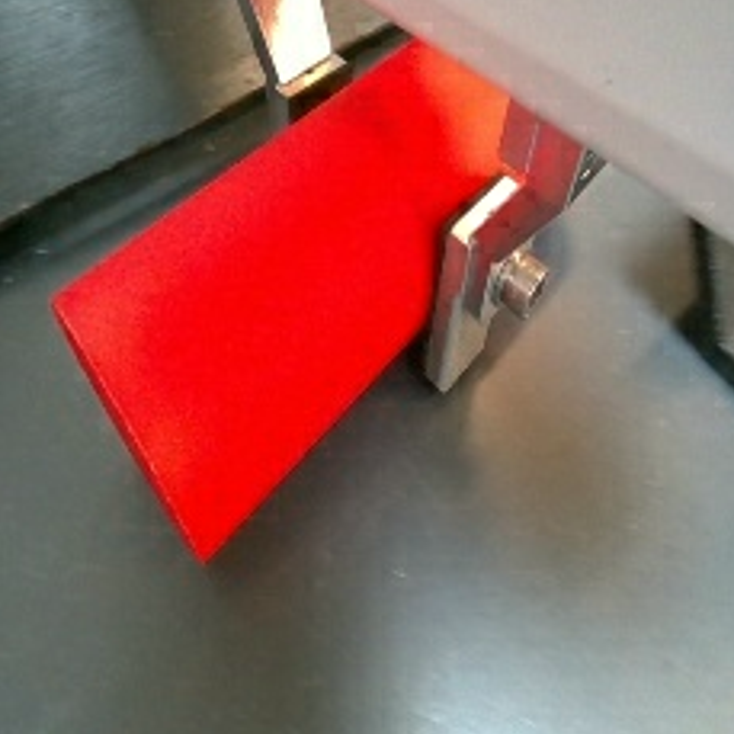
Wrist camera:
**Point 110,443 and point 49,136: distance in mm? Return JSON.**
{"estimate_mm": 79}

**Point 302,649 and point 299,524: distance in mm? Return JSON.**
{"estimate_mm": 22}

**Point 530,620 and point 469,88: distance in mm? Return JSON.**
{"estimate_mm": 104}

